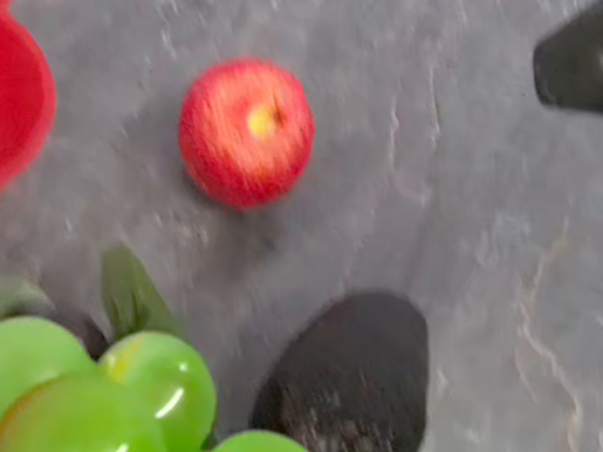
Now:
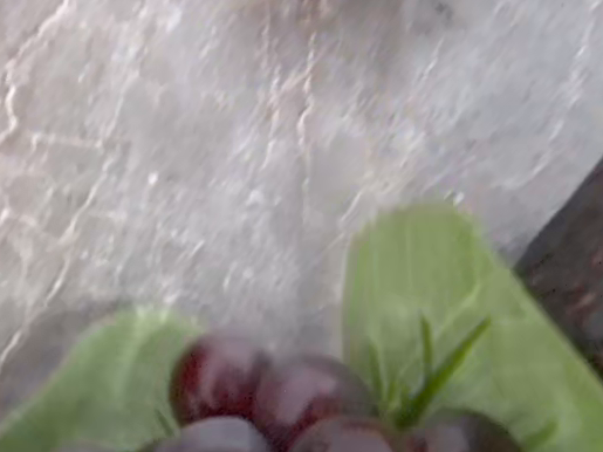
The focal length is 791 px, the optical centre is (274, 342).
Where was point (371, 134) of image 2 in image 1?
[223, 304]
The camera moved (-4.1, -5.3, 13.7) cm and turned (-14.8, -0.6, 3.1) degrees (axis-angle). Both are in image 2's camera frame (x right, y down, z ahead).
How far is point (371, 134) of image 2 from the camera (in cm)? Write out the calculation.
Match in image 1: (223, 304)
Lens distortion: small, but non-square pixels can throw off triangulation
Depth ≈ 16.5 cm
